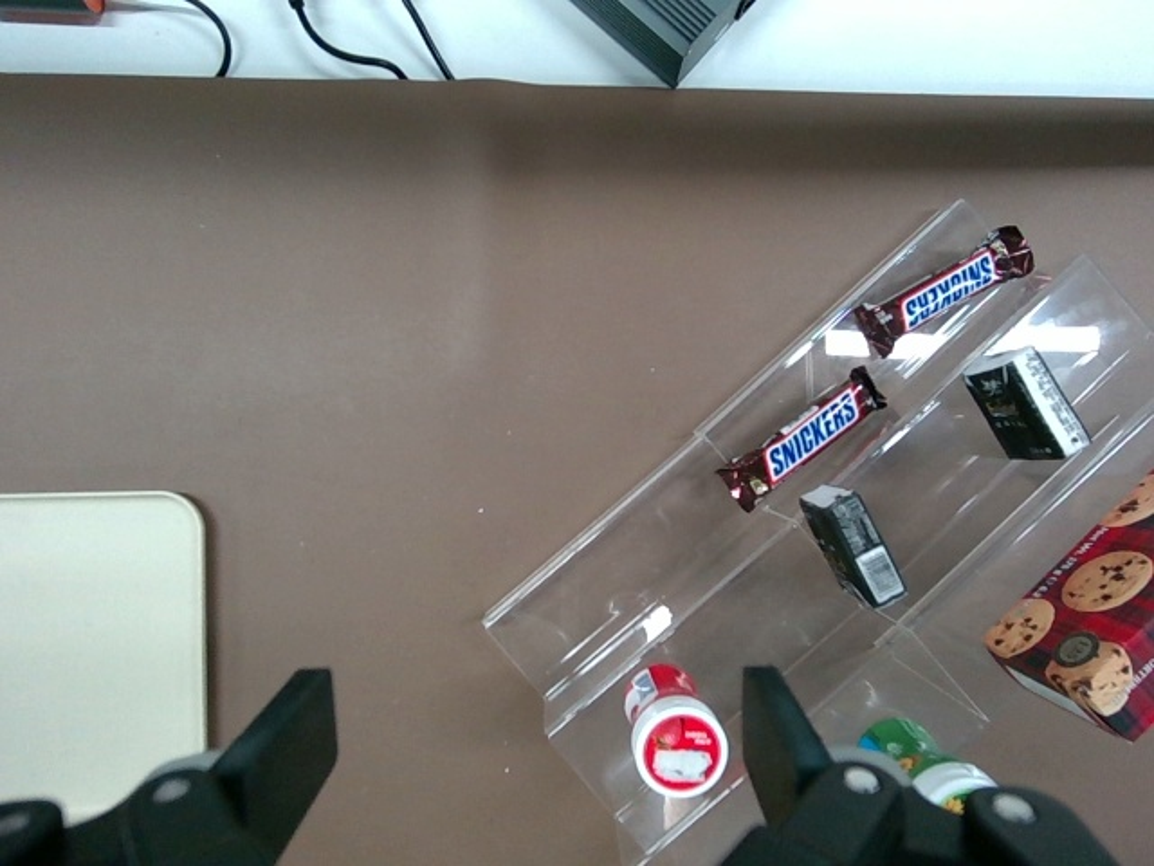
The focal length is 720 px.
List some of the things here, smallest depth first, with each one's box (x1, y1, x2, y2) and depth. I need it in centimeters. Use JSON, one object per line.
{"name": "white bottle with red cap", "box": [624, 664, 728, 797], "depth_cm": 38.8}
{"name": "small black box", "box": [801, 485, 907, 608], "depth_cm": 44.2}
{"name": "small black box", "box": [963, 346, 1089, 460], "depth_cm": 44.8}
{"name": "Snickers candy bar", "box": [716, 366, 885, 512], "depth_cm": 51.4}
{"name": "Snickers candy bar", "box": [853, 226, 1033, 357], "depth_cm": 55.8}
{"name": "clear plastic tray", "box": [485, 202, 1154, 862], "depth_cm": 59.4}

